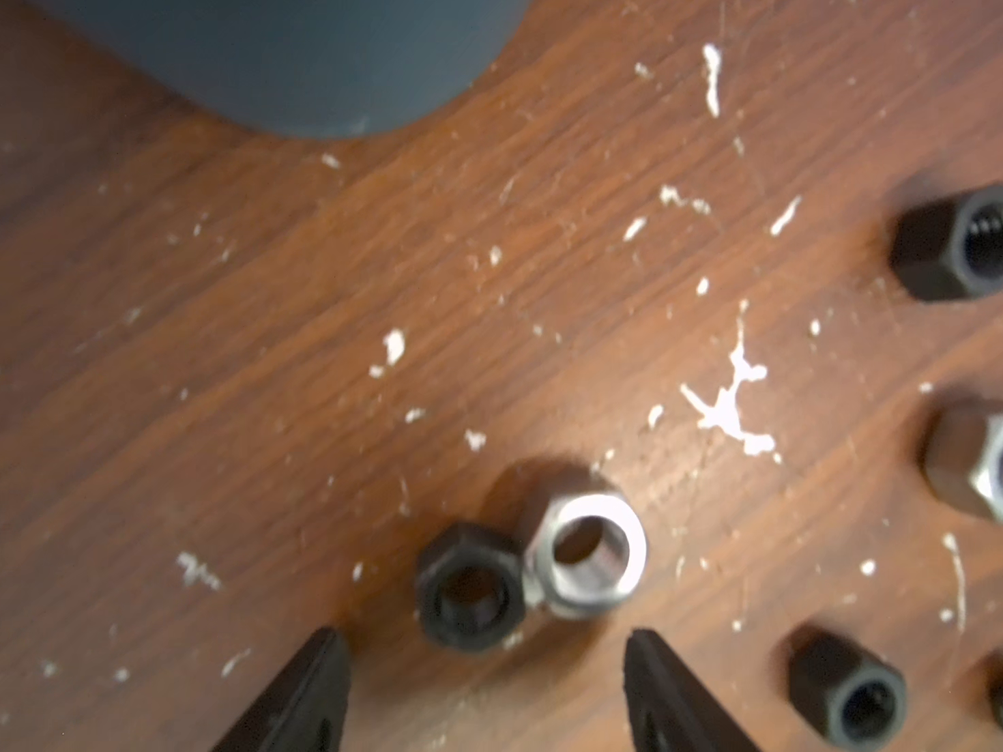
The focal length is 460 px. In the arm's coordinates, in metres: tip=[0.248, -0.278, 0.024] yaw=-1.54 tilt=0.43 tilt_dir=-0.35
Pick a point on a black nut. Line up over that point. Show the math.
Black nut: pixel (964, 244)
Where the gripper would land: (481, 640)
Offset right in the image ~ 0.109 m
Offset up in the image ~ 0.078 m
Image right, in the arm's axes = (cos(yaw), sin(yaw)) = (cos(-1.54), sin(-1.54)) = (0.031, -1.000)
Image up, in the arm's axes = (-sin(yaw), cos(yaw)) = (1.000, 0.031)
Move = offset right * image right + offset up * image up = 0.109 * (0.031, -1.000) + 0.078 * (1.000, 0.031) = (0.081, -0.107) m
Goal = tip + move = (0.248, -0.278) + (0.081, -0.107) = (0.329, -0.385) m
Distance to move = sqrt(0.081**2 + (-0.107)**2) = 0.134 m
Lined up already (within 0.02 m)? 0.134 >= 0.02, so no
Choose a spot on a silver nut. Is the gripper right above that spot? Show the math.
Silver nut: pixel (1000, 452)
Where the gripper would land: (481, 640)
Offset right in the image ~ 0.123 m
Offset up in the image ~ 0.033 m
Image right, in the arm's axes = (cos(yaw), sin(yaw)) = (cos(-1.54), sin(-1.54)) = (0.031, -1.000)
Image up, in the arm's axes = (-sin(yaw), cos(yaw)) = (1.000, 0.031)
Move = offset right * image right + offset up * image up = 0.123 * (0.031, -1.000) + 0.033 * (1.000, 0.031) = (0.037, -0.122) m
Goal = tip + move = (0.248, -0.278) + (0.037, -0.122) = (0.285, -0.400) m
Distance to move = sqrt(0.037**2 + (-0.122)**2) = 0.127 m
Lined up (within 0.02 m)? 0.127 >= 0.02, so no
